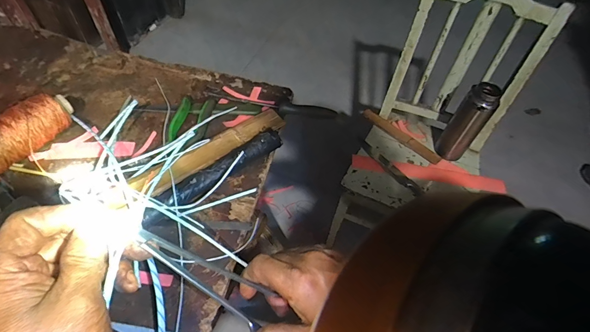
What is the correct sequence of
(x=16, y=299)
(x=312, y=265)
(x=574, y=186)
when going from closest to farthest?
(x=16, y=299), (x=312, y=265), (x=574, y=186)

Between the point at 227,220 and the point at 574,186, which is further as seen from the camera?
the point at 574,186

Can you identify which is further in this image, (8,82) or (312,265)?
(8,82)

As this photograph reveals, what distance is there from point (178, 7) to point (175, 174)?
1.59 meters

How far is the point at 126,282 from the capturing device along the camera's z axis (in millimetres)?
250

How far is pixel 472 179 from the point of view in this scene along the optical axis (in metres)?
0.83

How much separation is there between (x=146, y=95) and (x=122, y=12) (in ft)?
3.89

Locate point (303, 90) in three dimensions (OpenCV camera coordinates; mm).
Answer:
(39, -363, 1596)

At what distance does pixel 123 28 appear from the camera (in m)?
1.55

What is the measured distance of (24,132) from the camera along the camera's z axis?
47.6cm

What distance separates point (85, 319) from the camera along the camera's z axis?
0.19m

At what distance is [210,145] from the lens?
1.711ft

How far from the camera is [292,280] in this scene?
0.28 m

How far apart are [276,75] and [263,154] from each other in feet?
3.86

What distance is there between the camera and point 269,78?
5.383 feet

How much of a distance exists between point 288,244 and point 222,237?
66.8cm

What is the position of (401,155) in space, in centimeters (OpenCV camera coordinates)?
(28.2, -2.7, 87.7)

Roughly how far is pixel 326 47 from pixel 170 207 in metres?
1.35

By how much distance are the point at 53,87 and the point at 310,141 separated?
85.8 centimetres

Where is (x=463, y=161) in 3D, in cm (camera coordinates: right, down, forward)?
(44.1, -1.3, 86.7)

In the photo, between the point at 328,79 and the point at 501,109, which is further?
the point at 328,79

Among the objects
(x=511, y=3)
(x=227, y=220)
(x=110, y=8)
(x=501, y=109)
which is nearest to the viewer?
(x=227, y=220)

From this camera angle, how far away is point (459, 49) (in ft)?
2.60
